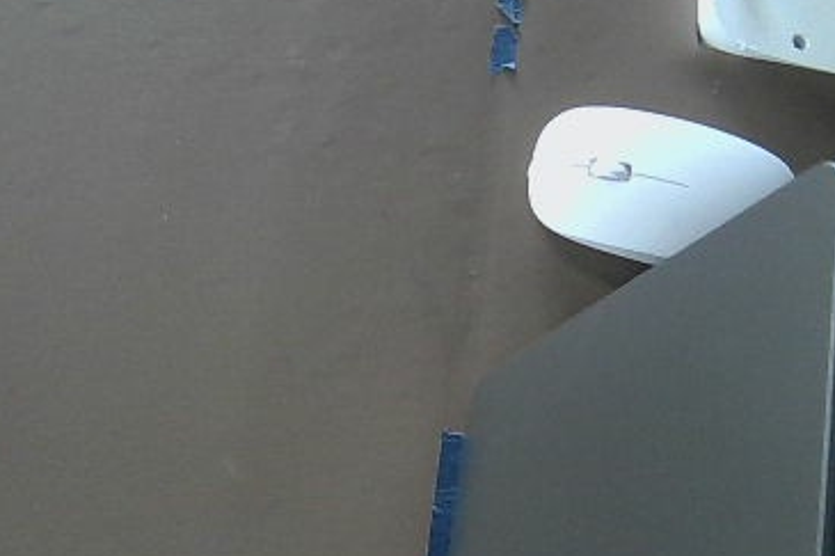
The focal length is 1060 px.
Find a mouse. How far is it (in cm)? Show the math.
Location: (630, 184)
Endpoints: (635, 260), (676, 117)
Size in pixels = sqrt((676 - 635)^2 + (260 - 117)^2) = 149 px
Real size: about 5.8 cm
Distance = focal length * real size / size in pixels = 1060 * 5.8 / 149 = 41.3 cm
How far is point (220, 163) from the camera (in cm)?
38.3
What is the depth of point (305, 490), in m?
0.365
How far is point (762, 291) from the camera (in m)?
0.205
